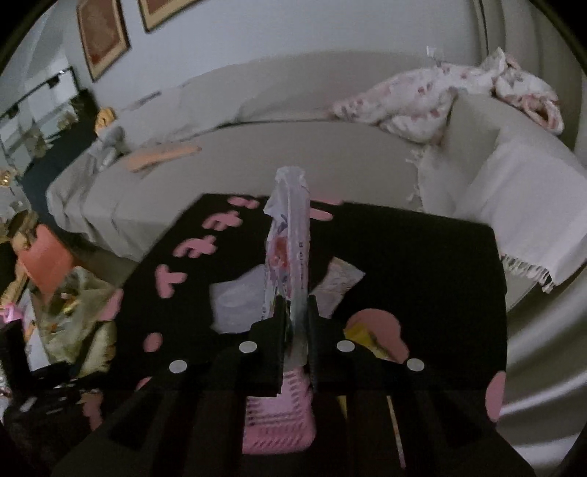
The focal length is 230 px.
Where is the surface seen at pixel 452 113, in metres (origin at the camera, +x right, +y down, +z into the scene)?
(0.383, -0.321, 0.375)

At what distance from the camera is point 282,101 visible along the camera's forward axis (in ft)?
2.517

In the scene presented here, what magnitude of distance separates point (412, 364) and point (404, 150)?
1.891 ft

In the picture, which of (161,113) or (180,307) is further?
(161,113)

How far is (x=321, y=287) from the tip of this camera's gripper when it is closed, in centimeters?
9.4

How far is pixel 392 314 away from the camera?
195 mm

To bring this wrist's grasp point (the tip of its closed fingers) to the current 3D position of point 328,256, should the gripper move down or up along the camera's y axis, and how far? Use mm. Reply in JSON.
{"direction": "up", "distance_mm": 25}

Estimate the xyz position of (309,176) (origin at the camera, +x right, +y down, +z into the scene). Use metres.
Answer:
(0.032, -0.151, 0.471)

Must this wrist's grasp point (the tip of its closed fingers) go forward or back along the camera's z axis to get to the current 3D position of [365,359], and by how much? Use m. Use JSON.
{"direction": "back", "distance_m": 0.057}

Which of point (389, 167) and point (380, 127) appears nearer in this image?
point (389, 167)

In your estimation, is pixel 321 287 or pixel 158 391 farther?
pixel 321 287

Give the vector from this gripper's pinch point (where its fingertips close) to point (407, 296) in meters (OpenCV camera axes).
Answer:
(0.112, 0.013, 0.074)

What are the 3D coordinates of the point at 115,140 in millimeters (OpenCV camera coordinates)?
(-1212, -719, 1054)

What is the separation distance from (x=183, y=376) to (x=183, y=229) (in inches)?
14.26

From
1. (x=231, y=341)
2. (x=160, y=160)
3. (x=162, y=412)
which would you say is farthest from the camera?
(x=160, y=160)

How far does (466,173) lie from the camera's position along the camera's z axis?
0.307 meters

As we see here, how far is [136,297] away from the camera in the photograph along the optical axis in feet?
0.938

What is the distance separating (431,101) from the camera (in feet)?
1.312

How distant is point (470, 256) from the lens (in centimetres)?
21.0

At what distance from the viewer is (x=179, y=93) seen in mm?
848

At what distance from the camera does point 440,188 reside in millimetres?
376

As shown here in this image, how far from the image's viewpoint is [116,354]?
0.217 meters

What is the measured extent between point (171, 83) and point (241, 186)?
121.9 cm

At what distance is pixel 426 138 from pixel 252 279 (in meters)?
0.568

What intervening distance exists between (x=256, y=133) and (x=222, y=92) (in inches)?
14.11

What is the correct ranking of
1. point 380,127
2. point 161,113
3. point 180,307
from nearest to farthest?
1. point 180,307
2. point 380,127
3. point 161,113

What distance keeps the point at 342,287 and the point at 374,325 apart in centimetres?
4.8
